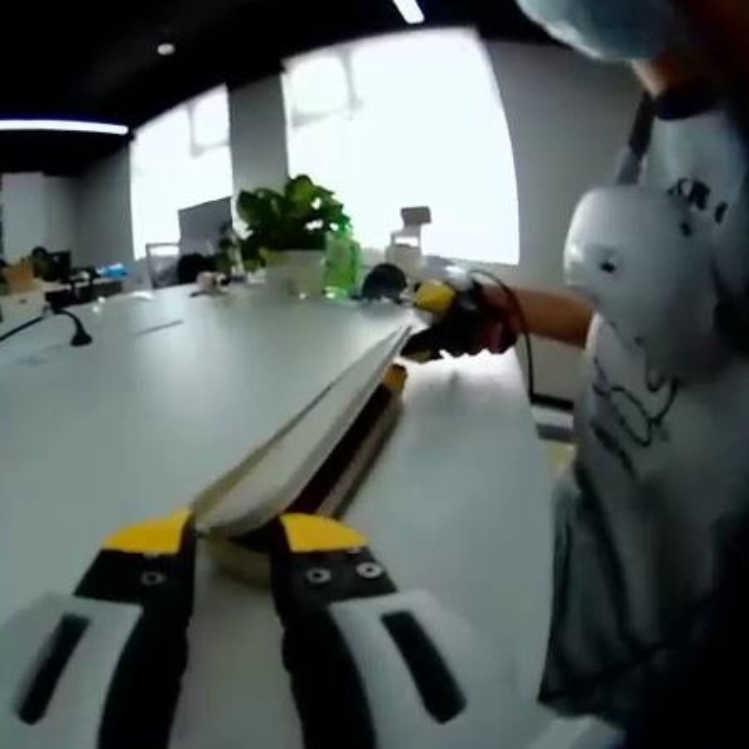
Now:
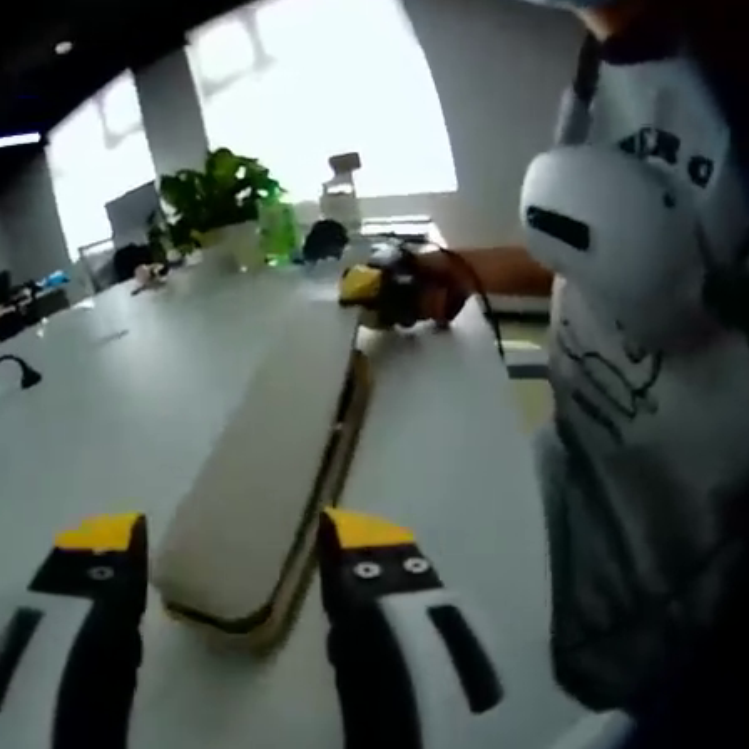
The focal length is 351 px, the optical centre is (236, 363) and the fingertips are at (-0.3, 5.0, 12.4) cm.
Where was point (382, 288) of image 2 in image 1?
[449, 309]
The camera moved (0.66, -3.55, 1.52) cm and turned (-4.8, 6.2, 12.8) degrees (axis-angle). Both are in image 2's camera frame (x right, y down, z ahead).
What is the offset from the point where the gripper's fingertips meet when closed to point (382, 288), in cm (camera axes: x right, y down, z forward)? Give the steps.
Same point in image 1: (449, 309)
Lens distortion: too large to triangulate
Estimated depth ≈ 29.7 cm
Right of the camera ≈ 13.3 cm
Down from the camera ≈ -6.8 cm
From the fingertips = (right, down, depth) - fingertips = (13.3, -6.8, 29.7) - (-0.3, 5.0, 12.4) = (13.6, -11.8, 17.3) cm
Between the fingers? no
